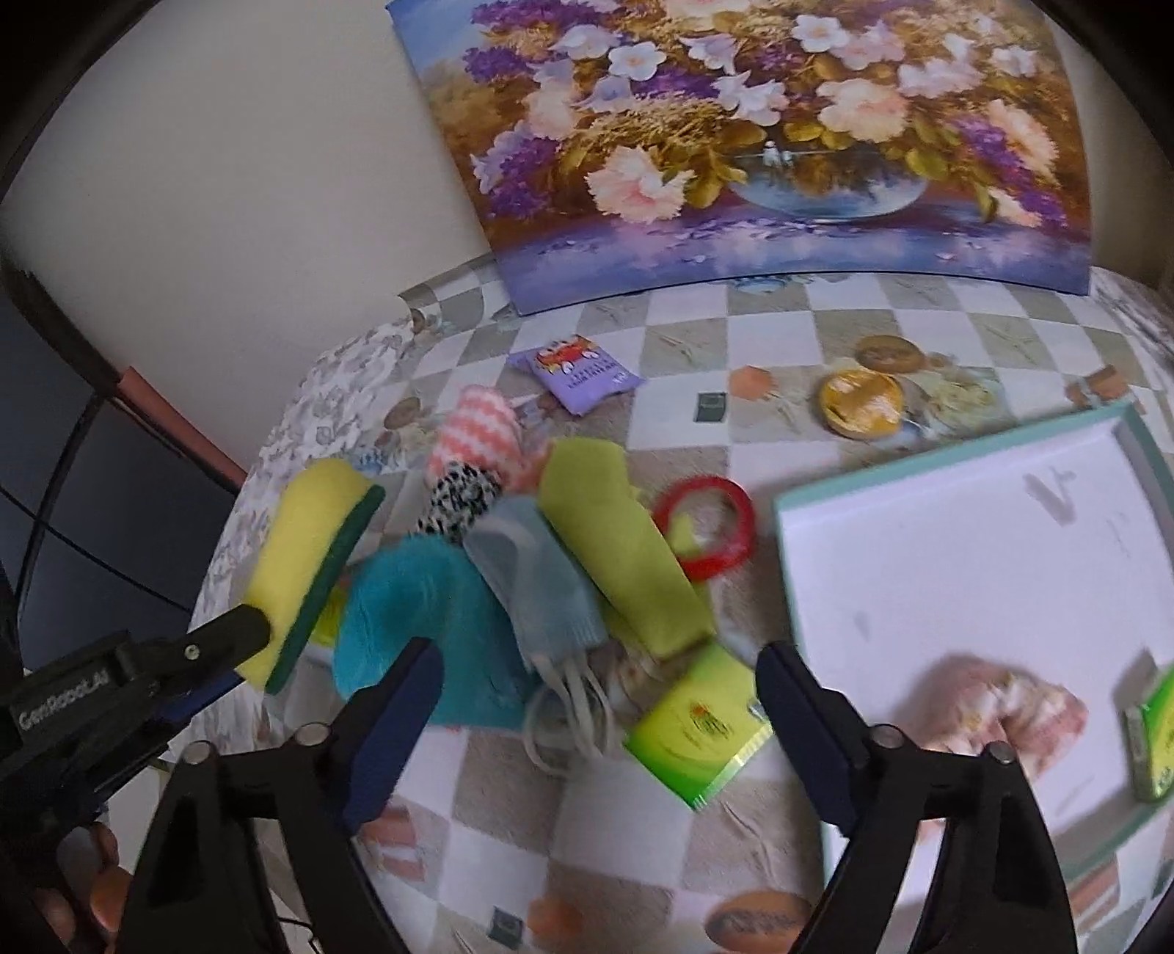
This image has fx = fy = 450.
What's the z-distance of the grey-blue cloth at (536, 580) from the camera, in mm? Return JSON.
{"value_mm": 198}

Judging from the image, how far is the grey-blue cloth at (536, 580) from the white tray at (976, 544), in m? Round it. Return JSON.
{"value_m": 0.23}

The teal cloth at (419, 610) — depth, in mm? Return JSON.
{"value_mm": 174}

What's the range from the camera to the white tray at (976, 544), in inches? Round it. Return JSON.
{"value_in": 7}

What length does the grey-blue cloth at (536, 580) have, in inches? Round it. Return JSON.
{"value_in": 3}

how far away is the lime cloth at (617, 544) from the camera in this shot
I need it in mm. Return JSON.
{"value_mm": 225}

